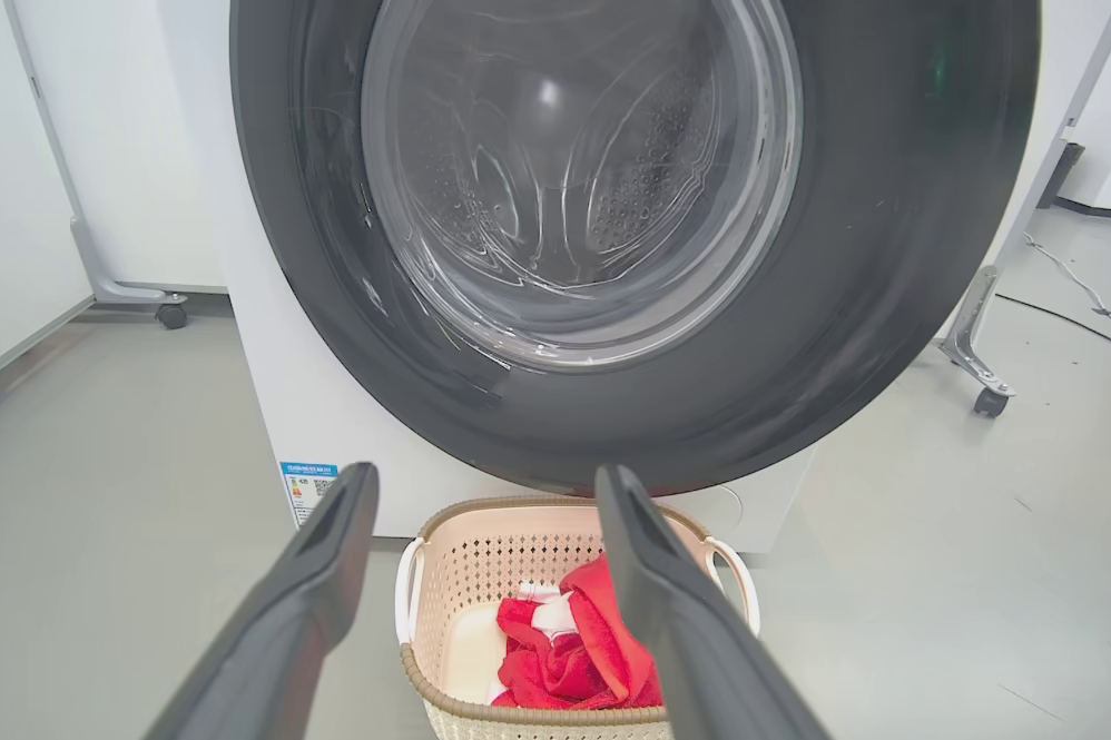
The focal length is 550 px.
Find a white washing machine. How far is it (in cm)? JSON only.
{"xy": [603, 218], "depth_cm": 46.7}
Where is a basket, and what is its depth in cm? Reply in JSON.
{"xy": [494, 543], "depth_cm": 54.9}
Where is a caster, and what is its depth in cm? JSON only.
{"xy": [168, 315], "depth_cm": 111.8}
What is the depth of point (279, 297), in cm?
48.1
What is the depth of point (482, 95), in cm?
42.3
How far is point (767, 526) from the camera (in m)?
0.60
